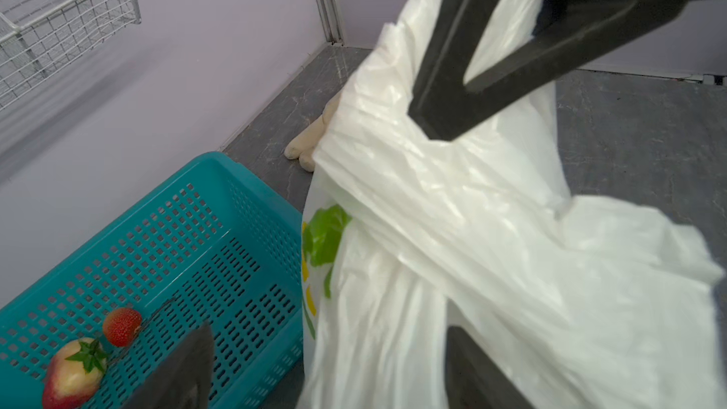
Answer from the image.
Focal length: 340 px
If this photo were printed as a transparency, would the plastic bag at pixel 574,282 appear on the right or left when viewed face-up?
Right.

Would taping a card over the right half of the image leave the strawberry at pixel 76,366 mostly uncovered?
Yes.

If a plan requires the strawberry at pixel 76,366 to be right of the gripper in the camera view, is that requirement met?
No.

